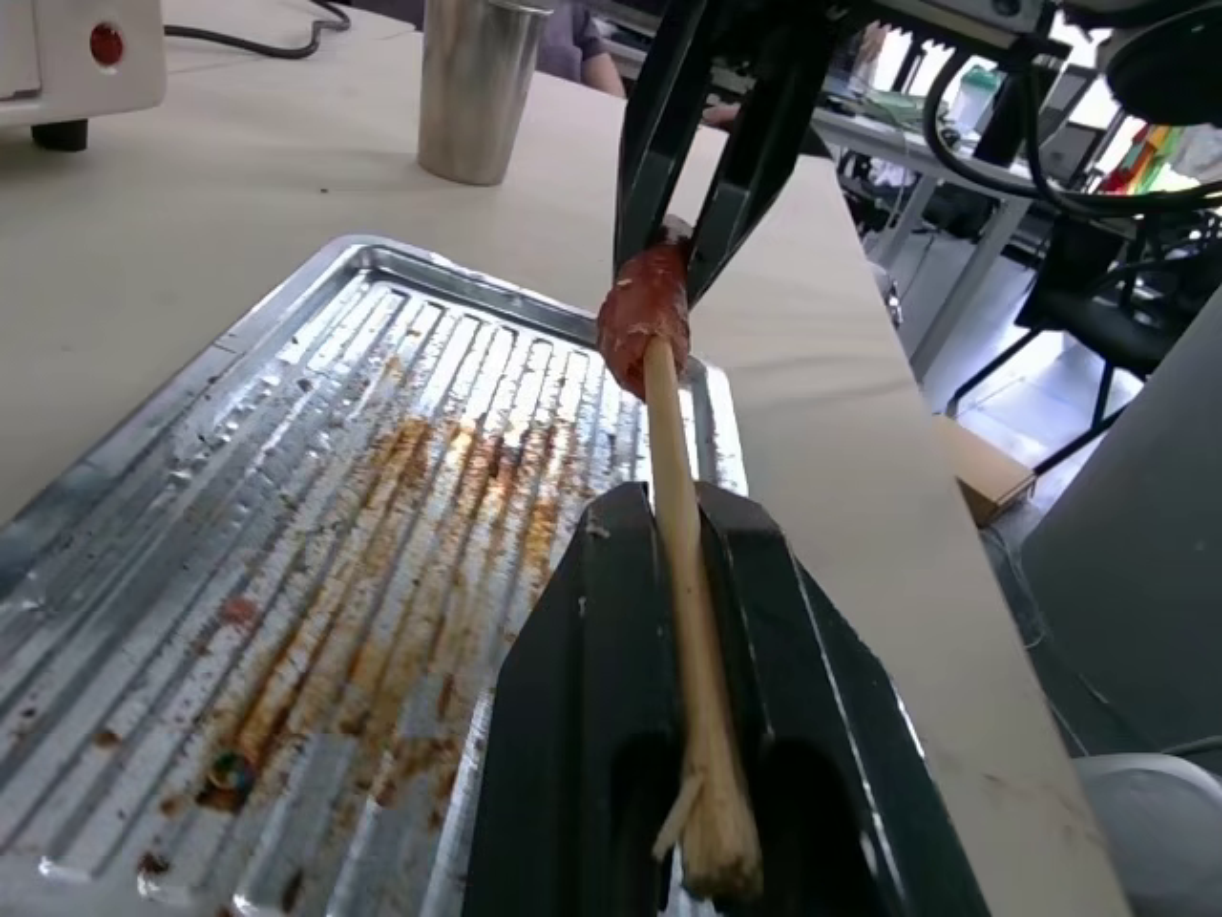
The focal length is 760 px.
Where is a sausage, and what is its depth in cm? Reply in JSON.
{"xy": [642, 310], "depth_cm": 13.9}
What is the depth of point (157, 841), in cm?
10.6
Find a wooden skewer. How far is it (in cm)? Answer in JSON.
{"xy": [711, 820], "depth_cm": 6.0}
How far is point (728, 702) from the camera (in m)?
0.065
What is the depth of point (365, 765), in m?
0.124
